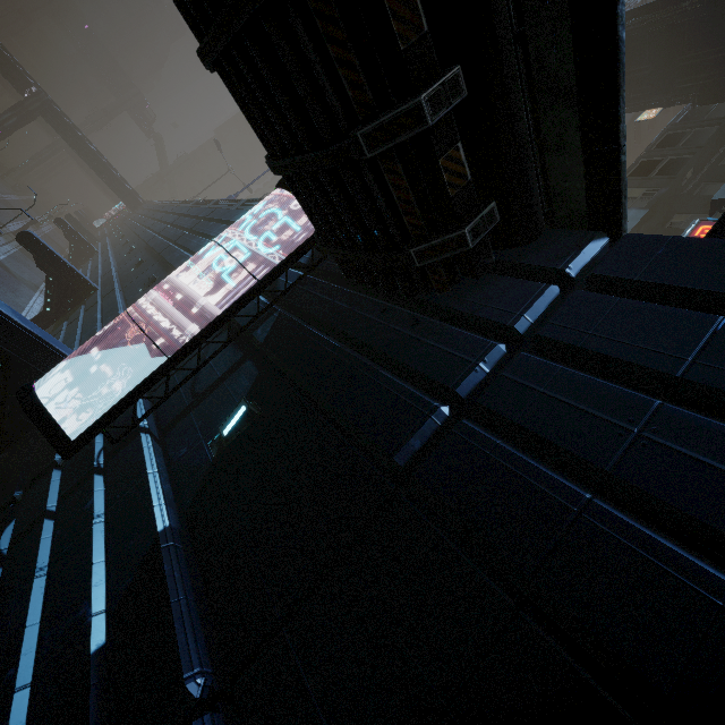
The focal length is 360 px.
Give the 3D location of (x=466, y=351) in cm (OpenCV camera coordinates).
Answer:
(112, -12, 392)

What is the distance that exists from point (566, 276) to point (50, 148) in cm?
9492

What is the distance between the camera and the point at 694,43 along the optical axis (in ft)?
68.4

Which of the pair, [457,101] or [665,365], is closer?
[665,365]

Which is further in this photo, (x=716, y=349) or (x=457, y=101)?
(x=457, y=101)

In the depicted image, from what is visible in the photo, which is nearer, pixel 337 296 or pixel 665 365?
pixel 665 365

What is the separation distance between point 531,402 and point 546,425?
0.84 ft

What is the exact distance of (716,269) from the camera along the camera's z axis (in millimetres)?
3170

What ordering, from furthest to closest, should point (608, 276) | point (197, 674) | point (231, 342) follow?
point (231, 342) → point (608, 276) → point (197, 674)

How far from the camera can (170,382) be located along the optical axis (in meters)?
7.52

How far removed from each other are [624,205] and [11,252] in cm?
4264

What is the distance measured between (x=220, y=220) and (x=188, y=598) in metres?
15.2

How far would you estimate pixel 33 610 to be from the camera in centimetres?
455

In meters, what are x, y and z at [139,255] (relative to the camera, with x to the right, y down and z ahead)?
(-12.90, -6.20, 21.00)

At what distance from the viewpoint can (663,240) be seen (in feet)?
12.0

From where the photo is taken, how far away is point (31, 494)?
666 cm

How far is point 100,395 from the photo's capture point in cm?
849

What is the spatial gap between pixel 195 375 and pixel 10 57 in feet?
176

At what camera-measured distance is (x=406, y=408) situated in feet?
12.5

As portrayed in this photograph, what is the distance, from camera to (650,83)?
2347 centimetres

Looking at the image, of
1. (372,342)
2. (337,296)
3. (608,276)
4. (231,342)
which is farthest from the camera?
(231,342)

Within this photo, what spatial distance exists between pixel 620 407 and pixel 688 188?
26.5 meters

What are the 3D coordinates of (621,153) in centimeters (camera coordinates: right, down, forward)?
(257, -207, 360)
